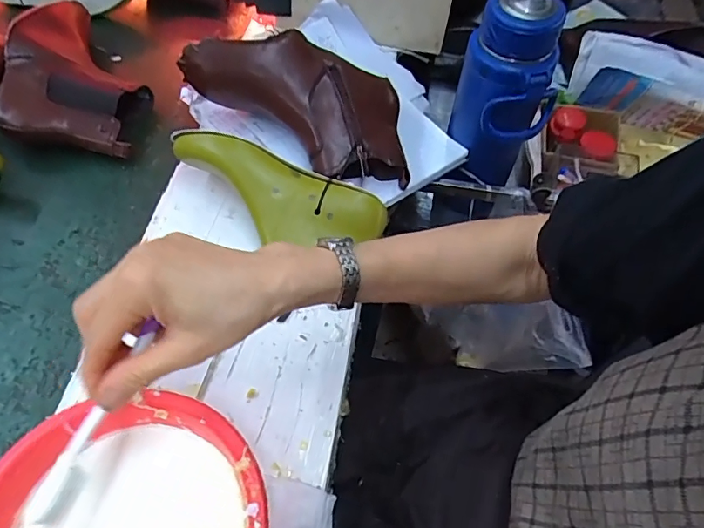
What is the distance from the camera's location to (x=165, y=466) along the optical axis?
1.270 feet

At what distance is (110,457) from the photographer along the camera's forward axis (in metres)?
0.383

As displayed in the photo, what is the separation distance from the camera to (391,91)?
61.7 centimetres

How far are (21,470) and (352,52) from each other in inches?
25.44

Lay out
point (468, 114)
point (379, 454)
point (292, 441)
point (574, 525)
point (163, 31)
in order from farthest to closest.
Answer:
point (163, 31) > point (468, 114) > point (379, 454) > point (292, 441) > point (574, 525)

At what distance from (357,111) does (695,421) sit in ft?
1.483

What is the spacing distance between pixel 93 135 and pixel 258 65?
8.99 inches

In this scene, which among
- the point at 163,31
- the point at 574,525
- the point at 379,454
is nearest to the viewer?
the point at 574,525

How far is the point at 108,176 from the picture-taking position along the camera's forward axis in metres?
0.611

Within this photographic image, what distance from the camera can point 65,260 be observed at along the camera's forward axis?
542mm

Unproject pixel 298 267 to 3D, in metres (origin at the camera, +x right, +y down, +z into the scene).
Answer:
(-0.035, 0.003, 0.315)

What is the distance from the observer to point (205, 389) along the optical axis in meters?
0.451

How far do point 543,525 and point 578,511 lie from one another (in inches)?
1.52

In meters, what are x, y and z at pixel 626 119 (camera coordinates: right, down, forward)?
(0.396, -0.209, 0.707)

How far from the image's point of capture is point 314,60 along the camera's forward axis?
56.2 cm

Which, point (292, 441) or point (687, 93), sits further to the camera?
point (687, 93)

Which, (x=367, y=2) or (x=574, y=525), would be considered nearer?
(x=574, y=525)

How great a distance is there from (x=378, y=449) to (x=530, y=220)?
290 millimetres

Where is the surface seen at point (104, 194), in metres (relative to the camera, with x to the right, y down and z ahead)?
(-0.302, -0.085, 0.598)

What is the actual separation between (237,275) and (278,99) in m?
0.338

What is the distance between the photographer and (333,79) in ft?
1.839

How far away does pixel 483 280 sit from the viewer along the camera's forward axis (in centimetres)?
37.4
